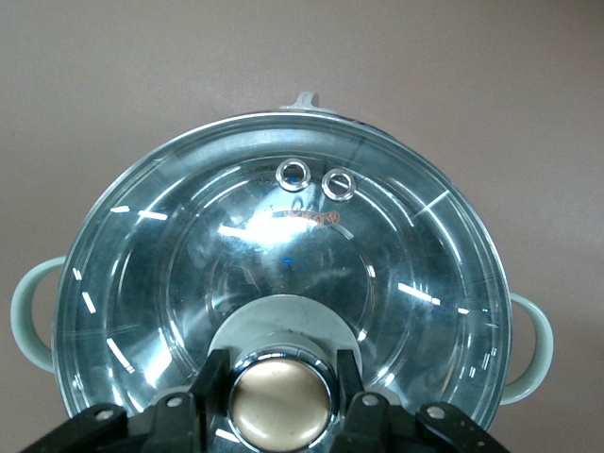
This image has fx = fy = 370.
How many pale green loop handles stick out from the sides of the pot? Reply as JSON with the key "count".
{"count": 2}

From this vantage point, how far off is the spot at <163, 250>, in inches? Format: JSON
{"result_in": 7.5}

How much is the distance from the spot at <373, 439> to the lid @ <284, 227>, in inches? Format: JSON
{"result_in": 4.5}

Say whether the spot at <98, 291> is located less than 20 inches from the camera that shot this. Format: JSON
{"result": true}

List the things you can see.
A pot with side handles, a glass lid with a knob, black gripper fingers and a plain brownish surface.

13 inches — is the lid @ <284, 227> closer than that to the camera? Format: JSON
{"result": true}

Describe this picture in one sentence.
A round pot with pale green side handles and a clear glass lid sits on a plain brownish surface, with black gripper fingers on either side of the lid's gold-coloured knob.

